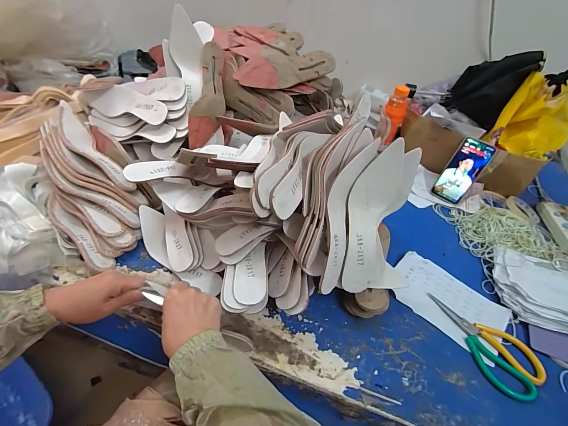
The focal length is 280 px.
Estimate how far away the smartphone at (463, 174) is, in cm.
72.1
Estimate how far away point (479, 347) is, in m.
0.473
